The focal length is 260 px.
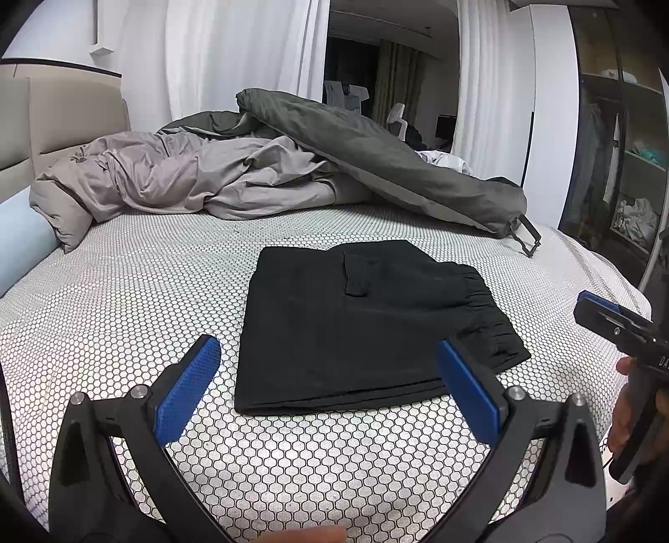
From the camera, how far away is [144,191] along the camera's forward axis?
1.971ft

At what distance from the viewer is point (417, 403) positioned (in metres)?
0.27

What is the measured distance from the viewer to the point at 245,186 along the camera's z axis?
677 millimetres

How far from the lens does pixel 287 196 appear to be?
698 millimetres

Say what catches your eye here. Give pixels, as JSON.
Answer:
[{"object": "wardrobe", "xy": [618, 158]}, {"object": "bed", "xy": [125, 292]}, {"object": "dark green quilt", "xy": [376, 154]}, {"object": "rumpled grey duvet", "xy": [188, 179]}]

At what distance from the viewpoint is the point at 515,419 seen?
53 millimetres

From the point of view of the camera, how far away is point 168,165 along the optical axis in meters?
0.68

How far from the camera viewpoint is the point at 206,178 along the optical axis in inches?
25.56
